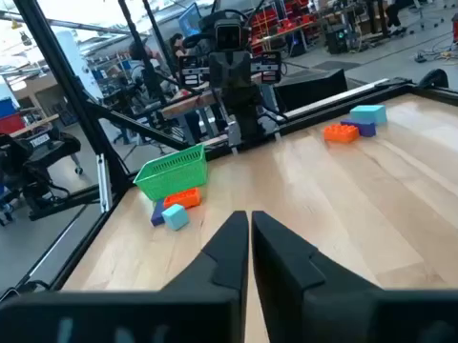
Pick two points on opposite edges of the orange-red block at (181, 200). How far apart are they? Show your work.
Physical size ≈ 6.9 cm
Edges: (164, 206), (199, 195)
Apparent size = √((199 - 164)² + (206 - 195)²) = 37 px
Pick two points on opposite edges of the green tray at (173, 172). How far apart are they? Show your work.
Physical size ≈ 14.7 cm
Edges: (139, 185), (205, 162)
Apparent size = √((205 - 139)² + (185 - 162)²) = 70 px
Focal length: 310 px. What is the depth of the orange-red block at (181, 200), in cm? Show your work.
Depth = focal length × physical size / apparent size = 310 × 6.9 / 37 = 57.8 cm
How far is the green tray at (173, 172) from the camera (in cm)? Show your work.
Depth = focal length × physical size / apparent size = 310 × 14.7 / 70 = 65.1 cm
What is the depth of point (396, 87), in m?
0.697
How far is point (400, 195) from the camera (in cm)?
37.8
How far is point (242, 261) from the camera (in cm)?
6.7
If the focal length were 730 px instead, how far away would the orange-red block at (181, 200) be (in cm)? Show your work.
Depth = focal length × physical size / apparent size = 730 × 6.9 / 37 = 136.1 cm
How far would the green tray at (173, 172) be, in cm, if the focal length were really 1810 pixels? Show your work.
Depth = focal length × physical size / apparent size = 1810 × 14.7 / 70 = 380.1 cm
